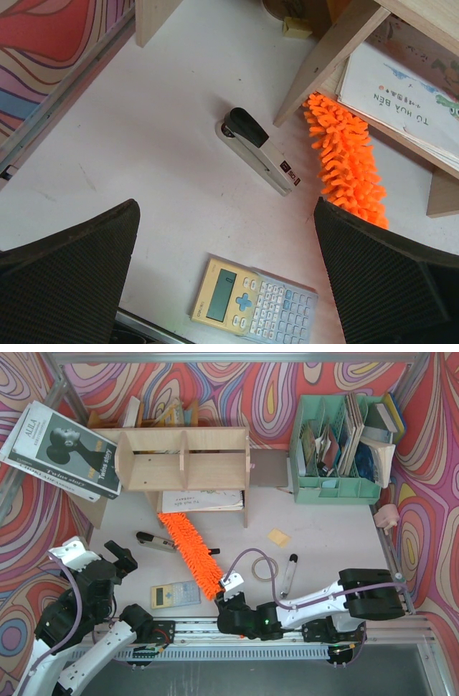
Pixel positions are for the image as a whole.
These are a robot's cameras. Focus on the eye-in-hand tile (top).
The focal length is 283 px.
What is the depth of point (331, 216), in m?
0.125
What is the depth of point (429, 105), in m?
0.376
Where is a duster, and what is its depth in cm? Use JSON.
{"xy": [348, 161], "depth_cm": 35.0}
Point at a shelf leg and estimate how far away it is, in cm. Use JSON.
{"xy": [326, 60], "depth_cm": 34.6}
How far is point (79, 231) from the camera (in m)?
0.098
